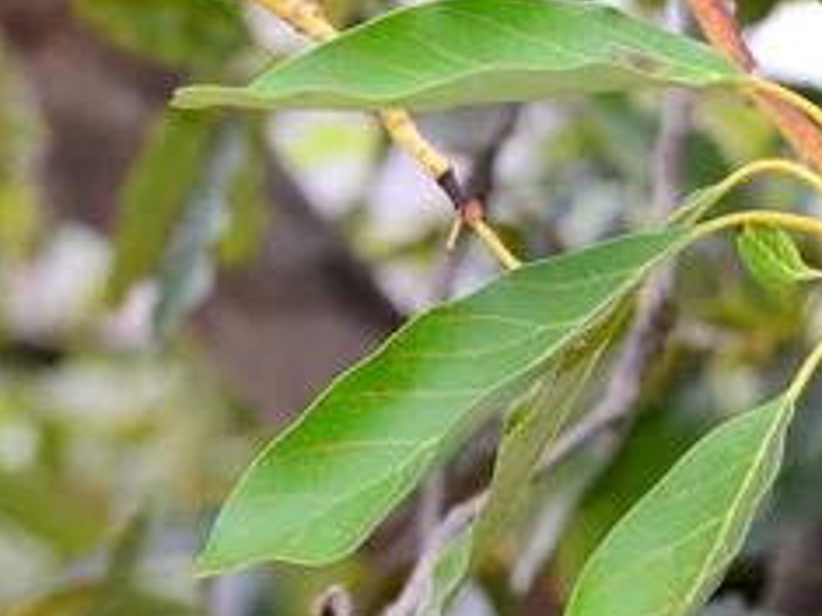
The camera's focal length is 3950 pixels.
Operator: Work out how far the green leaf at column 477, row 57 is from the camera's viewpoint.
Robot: 83.1 cm
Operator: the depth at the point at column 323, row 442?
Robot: 85.1 cm
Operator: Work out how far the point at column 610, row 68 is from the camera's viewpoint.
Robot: 81.8 cm
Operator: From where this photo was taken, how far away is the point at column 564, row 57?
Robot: 83.0 cm
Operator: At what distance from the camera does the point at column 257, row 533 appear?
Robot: 85.0 cm
